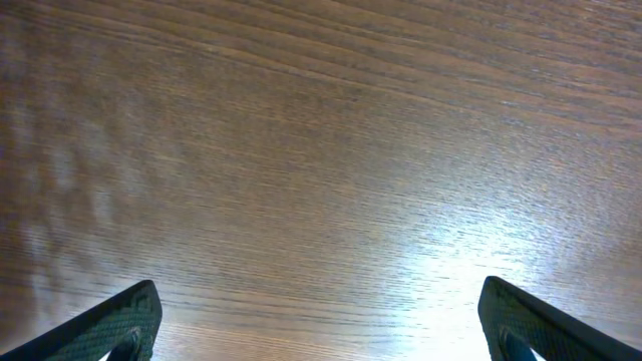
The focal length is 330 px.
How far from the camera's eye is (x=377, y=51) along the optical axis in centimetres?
15.3

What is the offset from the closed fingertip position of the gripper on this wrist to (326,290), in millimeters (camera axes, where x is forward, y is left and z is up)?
(114, -4, -36)

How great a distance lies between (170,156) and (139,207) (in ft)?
0.126

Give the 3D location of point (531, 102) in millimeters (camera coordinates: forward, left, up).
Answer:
(161, -104, 39)

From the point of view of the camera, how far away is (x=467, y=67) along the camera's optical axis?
15.5 centimetres

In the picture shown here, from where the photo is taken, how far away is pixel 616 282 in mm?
205

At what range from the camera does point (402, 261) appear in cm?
20.0

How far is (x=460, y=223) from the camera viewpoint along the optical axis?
0.189 meters

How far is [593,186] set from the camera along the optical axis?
17.9 centimetres

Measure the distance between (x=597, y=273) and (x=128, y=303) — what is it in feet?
0.834

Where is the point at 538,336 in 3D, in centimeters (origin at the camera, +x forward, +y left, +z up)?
(7.1, -4.7, -3.4)

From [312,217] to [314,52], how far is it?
0.089 meters

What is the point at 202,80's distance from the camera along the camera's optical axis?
159 mm

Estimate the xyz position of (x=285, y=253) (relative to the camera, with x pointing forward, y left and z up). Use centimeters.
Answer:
(19.8, 2.2, -4.4)

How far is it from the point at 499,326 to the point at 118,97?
186 millimetres

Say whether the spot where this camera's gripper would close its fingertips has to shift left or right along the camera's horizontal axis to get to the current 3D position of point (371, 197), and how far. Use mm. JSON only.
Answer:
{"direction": "right", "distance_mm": 29}

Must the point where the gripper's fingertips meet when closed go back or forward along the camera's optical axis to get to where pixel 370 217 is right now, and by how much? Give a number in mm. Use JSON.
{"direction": "forward", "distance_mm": 93}

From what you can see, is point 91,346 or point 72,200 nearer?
point 91,346

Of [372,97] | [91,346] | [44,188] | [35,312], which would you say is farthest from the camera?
[35,312]

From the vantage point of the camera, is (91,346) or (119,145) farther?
(119,145)

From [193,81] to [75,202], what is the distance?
0.103 m

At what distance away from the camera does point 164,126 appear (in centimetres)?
16.8

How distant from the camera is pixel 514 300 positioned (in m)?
0.079

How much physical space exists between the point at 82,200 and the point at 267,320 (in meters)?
0.135

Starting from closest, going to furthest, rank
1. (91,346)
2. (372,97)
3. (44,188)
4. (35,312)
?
(91,346)
(372,97)
(44,188)
(35,312)

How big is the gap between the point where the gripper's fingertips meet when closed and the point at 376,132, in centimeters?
9.8

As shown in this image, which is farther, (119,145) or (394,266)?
(394,266)
